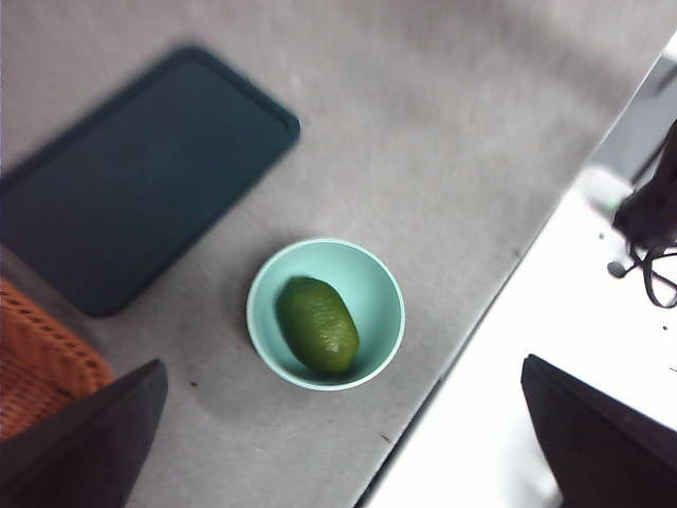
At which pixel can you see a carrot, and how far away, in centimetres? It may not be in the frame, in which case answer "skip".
skip
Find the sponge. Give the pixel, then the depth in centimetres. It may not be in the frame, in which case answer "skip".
skip
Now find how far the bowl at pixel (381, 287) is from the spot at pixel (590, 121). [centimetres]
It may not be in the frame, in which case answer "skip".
34.9 cm
